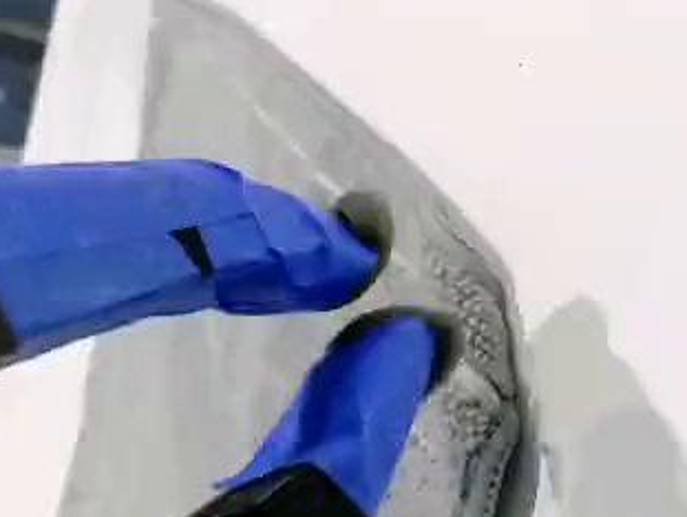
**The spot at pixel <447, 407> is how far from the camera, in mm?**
162 millimeters

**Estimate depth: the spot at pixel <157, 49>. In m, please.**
0.381 meters

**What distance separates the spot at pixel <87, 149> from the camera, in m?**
0.486 meters

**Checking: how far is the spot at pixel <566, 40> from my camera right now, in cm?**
15.0 centimeters

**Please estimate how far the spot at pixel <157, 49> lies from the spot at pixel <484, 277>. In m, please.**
0.250 meters

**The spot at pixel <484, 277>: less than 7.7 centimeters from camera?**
no

